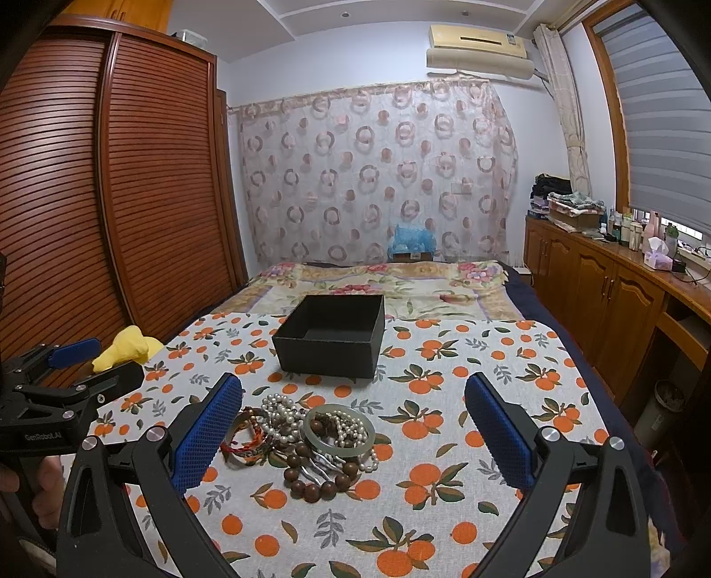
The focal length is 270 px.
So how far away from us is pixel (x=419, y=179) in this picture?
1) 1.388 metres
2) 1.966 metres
2) 1.966 metres
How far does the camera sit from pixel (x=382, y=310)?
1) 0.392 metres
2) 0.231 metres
1) 0.392 metres
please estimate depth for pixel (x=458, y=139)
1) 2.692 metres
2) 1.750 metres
2) 1.750 metres
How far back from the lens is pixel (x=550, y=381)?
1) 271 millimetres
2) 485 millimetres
1) 271 millimetres
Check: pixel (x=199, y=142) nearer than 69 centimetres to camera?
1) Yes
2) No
2) No
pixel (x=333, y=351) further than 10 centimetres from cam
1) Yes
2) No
1) Yes
